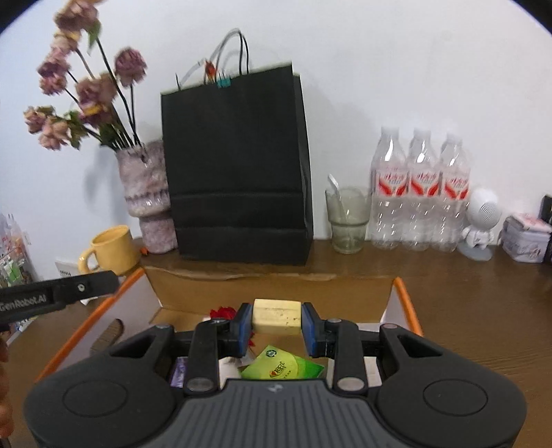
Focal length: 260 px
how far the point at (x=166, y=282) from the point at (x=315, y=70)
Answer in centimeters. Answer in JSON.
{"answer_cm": 44.4}
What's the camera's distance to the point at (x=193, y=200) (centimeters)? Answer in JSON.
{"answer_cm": 44.4}
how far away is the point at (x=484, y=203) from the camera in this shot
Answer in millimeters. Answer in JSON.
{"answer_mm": 351}
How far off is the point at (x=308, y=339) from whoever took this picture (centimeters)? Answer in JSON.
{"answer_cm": 10.1}
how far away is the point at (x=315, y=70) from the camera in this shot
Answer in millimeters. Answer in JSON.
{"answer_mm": 390}
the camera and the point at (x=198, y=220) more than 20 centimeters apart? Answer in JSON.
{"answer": true}
